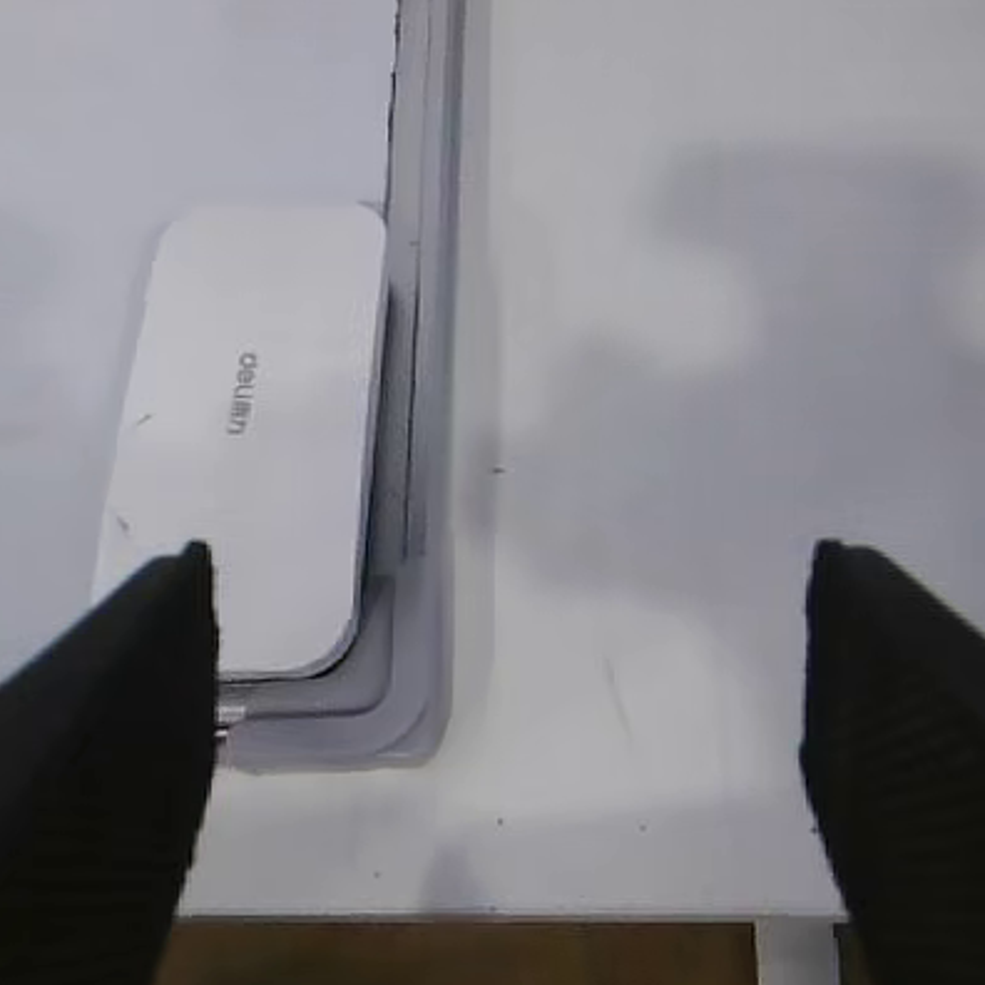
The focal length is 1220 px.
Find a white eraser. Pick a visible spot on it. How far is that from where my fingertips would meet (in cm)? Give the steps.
Where the fingertips would meet: at (504, 631), depth ≈ 12.1 cm
White eraser: at (257, 359), depth ≈ 31.0 cm
Ahead = object depth - fingertip depth = 31.0 - 12.1 = 18.9 cm
Right of the fingertips ≈ -6.4 cm
Down from the fingertips ≈ -2.9 cm
Distance = sqrt(ahead^2 + right^2 + down^2) = sqrt(18.9^2 + (-6.4)^2 + (-2.9)^2) = 20.2 cm
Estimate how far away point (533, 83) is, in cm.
40.8
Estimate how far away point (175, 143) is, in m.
0.386
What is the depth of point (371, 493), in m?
0.319
